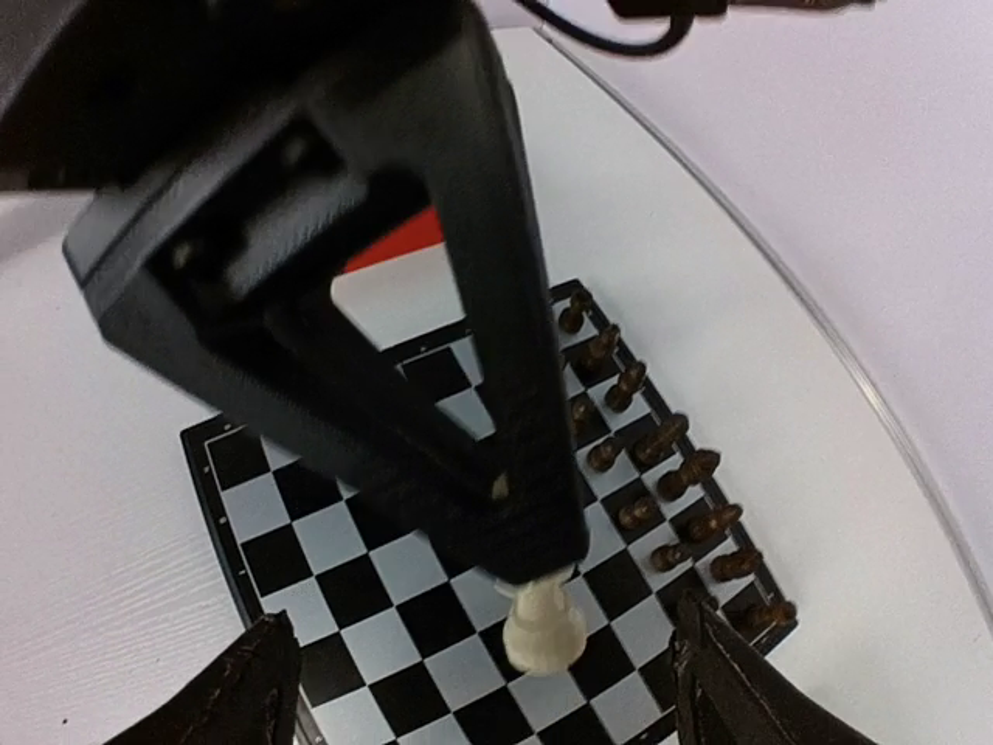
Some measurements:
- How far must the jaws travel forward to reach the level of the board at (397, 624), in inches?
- ~4.2 inches
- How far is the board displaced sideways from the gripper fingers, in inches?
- left 1.7 inches
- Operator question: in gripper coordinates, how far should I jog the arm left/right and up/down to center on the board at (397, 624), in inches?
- left 1.7 inches and down 5.4 inches
